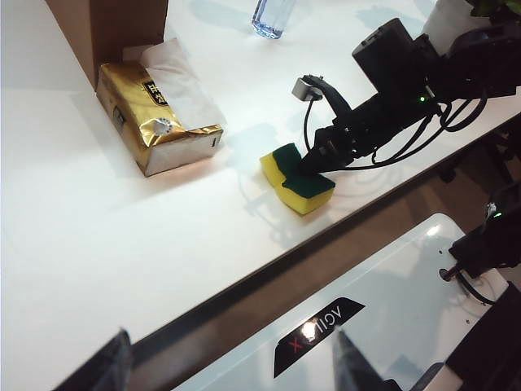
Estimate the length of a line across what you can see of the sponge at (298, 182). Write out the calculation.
Actual size: about 10.1 cm
Edges: (269, 154), (322, 205)
Size in the image = sqrt((322 - 269)^2 + (205 - 154)^2) = 74 px
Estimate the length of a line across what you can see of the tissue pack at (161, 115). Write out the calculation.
Actual size: about 14.1 cm
Edges: (129, 62), (189, 162)
Size in the image = sqrt((189 - 129)^2 + (162 - 62)^2) = 117 px
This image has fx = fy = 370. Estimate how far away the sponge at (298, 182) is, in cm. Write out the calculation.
Distance = focal length * actual size / size in the image = 370 * 10.1 / 74 = 50.5 cm
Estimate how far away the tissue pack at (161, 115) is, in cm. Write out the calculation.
Distance = focal length * actual size / size in the image = 370 * 14.1 / 117 = 44.6 cm
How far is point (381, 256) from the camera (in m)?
0.527
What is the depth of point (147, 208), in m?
0.432
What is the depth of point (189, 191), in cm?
46.4
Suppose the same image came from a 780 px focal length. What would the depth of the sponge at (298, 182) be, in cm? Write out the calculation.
Distance = focal length * actual size / size in the image = 780 * 10.1 / 74 = 106.5 cm
